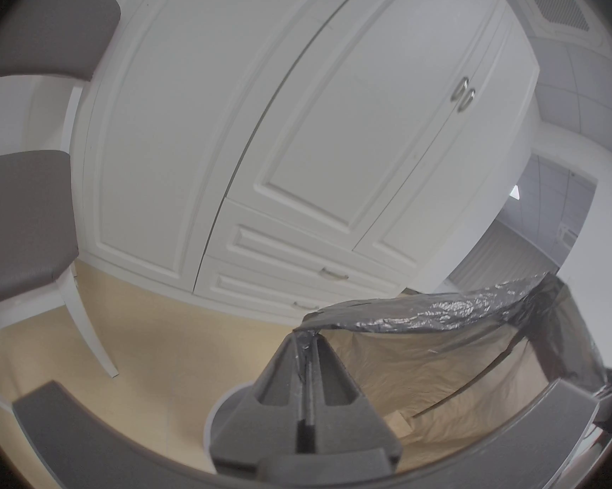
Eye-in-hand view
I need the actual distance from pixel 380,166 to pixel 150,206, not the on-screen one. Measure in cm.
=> roughly 58.4 cm
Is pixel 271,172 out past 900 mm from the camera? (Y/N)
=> N
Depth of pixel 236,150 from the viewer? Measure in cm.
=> roughly 34.3 cm
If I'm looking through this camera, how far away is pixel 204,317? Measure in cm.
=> roughly 57.6 cm
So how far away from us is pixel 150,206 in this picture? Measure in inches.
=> roughly 14.2 in
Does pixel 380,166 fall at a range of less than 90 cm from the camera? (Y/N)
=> Y
